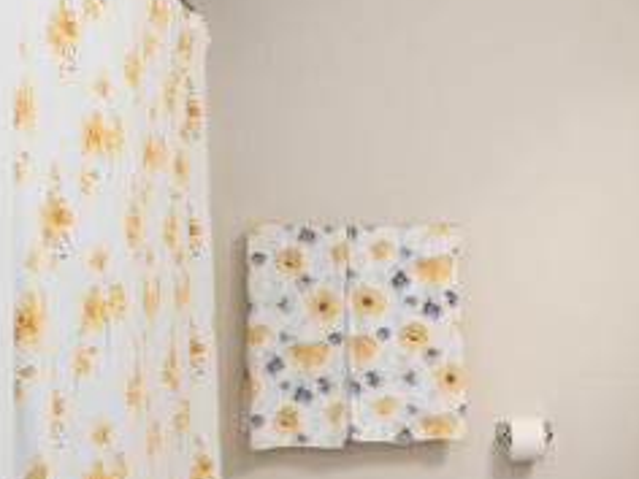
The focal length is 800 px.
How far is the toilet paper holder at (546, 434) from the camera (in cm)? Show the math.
Edge pixels: (496, 433), (554, 432)
Physical size: about 18.0 cm
Size in pixels = sqrt((554 - 496)^2 + (433 - 432)^2) = 58 px
Depth = focal length * physical size / size in pixels = 800 * 18.0 / 58 = 248.3 cm
